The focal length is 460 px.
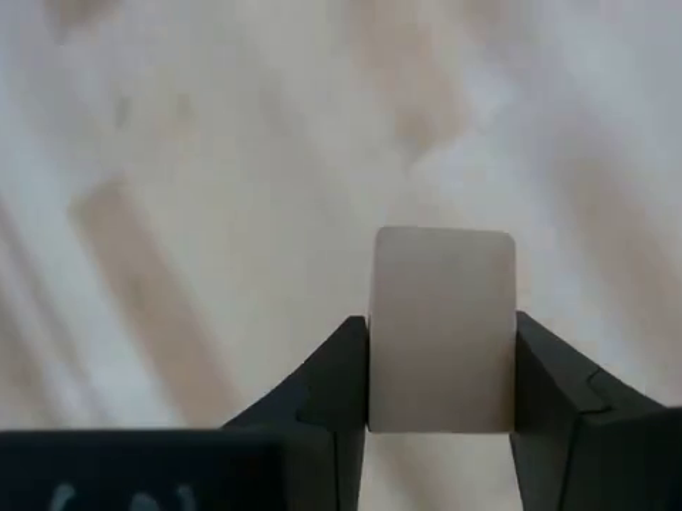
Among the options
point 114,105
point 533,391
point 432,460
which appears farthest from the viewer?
point 114,105

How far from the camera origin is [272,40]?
0.220 meters

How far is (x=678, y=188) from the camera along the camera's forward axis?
0.605ft

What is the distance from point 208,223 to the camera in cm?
23.7

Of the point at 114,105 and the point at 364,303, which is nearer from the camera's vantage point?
the point at 364,303

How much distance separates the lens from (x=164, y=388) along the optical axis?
252 mm

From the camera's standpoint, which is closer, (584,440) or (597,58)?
(584,440)

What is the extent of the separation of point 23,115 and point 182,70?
0.094 m

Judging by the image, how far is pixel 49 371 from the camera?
0.268m

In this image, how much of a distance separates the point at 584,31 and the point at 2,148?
0.970 ft

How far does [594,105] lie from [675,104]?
3.2 cm

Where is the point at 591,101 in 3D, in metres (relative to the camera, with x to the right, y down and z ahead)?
(0.107, -0.066, 0.190)

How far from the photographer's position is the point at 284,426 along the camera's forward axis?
0.195ft

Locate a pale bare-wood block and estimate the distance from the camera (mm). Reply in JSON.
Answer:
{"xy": [442, 307], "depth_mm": 89}

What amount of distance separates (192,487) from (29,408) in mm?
296

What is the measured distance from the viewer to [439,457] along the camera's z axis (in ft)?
0.720

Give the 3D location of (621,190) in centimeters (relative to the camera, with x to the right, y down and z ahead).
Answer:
(12.1, -2.8, 19.0)

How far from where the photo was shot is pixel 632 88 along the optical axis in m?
0.185
